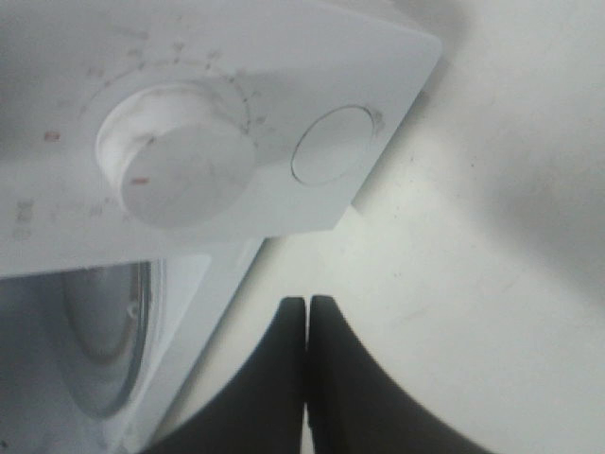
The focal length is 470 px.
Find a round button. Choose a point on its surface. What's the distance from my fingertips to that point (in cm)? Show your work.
Where the fingertips would meet: at (303, 331), depth ~ 12.0 cm
Round button: at (333, 144), depth ~ 16.6 cm
Ahead = object depth - fingertip depth = 16.6 - 12.0 = 4.6 cm
Right of the fingertips ~ 1.1 cm
Down from the fingertips ~ -5.4 cm
Distance = sqrt(ahead**2 + right**2 + down**2) = sqrt(4.6**2 + 1.1**2 + (-5.4)**2) = 7.2 cm
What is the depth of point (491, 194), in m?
0.173
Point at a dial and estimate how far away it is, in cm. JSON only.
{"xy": [181, 174], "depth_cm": 11.6}
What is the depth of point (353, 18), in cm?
13.3
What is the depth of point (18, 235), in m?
0.125
